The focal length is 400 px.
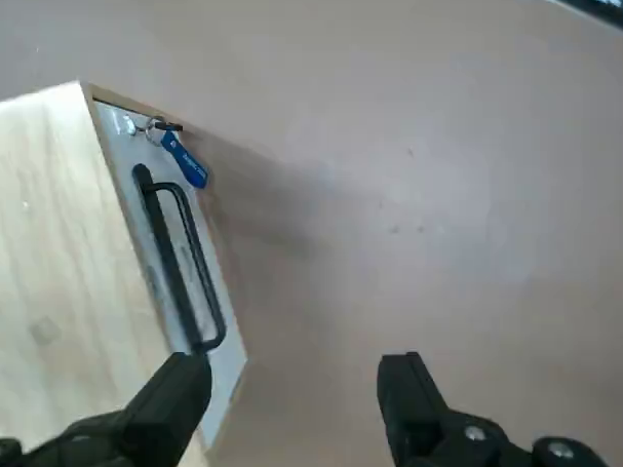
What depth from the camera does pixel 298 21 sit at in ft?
1.61

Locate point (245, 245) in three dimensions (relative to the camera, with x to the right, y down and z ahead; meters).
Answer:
(-0.087, 0.017, 0.534)

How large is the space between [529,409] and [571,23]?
0.51 meters

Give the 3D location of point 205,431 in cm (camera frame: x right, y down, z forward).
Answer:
(-9.8, 18.4, 36.6)

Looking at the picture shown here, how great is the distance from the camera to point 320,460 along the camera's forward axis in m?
0.57

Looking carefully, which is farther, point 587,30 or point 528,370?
point 528,370

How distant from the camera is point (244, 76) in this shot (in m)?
0.51

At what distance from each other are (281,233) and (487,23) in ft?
1.20

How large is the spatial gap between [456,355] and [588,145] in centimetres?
32.4

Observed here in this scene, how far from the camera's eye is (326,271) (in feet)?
1.75

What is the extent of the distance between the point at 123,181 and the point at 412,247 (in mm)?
351

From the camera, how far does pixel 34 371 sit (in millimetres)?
342

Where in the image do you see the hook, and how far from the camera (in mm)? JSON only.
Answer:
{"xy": [131, 127], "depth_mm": 365}

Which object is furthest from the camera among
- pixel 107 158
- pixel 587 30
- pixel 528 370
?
pixel 528 370

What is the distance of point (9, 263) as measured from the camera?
12.99 inches

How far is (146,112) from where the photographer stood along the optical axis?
41.8 centimetres

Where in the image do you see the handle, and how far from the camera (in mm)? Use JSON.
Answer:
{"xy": [199, 265], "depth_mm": 372}

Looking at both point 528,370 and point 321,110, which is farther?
point 528,370

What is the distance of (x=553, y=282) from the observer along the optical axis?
0.52 metres
